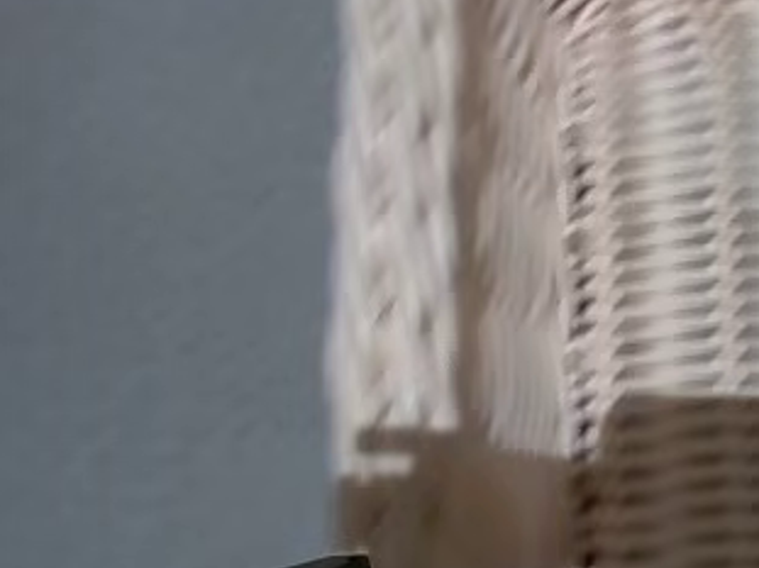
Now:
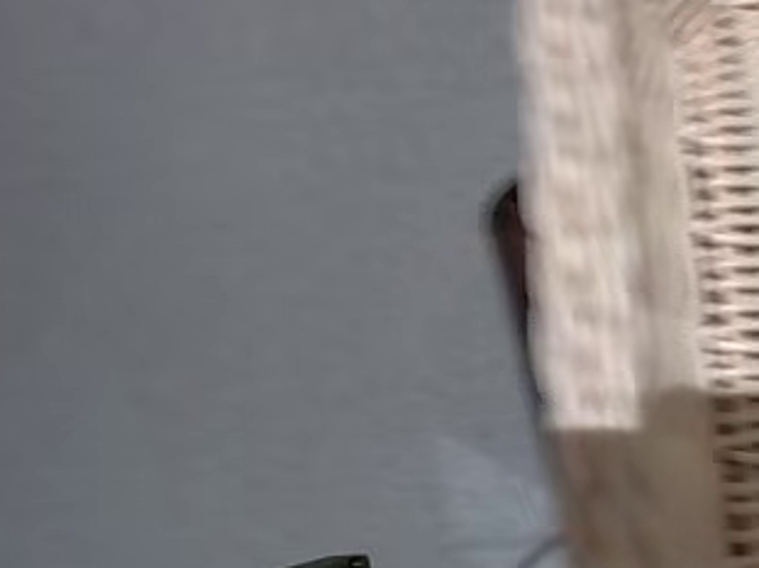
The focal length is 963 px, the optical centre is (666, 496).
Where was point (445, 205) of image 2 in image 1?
hidden
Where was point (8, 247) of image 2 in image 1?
out of view
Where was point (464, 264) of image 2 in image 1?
hidden
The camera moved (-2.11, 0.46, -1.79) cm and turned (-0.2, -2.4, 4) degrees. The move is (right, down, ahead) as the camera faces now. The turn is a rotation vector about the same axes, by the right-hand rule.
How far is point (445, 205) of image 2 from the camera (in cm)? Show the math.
In image 1: hidden, so can't triangulate
Depth ≈ 60.0 cm
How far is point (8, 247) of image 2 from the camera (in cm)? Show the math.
In image 1: out of view, so can't triangulate
Depth ≈ 63.0 cm
